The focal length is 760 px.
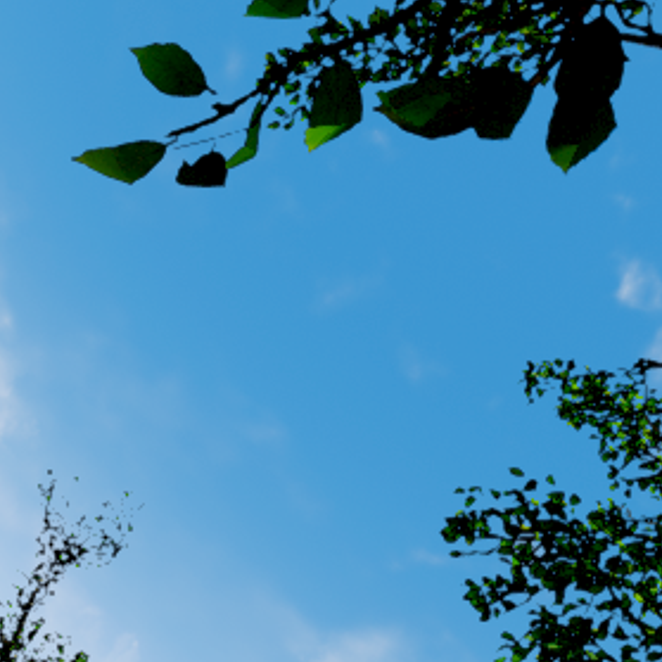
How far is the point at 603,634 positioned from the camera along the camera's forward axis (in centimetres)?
697

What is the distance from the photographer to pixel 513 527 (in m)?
6.47

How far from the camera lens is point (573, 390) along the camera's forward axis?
15.9 meters

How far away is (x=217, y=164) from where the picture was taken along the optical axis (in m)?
0.93

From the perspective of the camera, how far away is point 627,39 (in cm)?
1147

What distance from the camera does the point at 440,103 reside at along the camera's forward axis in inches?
35.6

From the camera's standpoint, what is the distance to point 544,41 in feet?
41.5

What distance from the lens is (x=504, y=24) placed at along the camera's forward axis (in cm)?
97
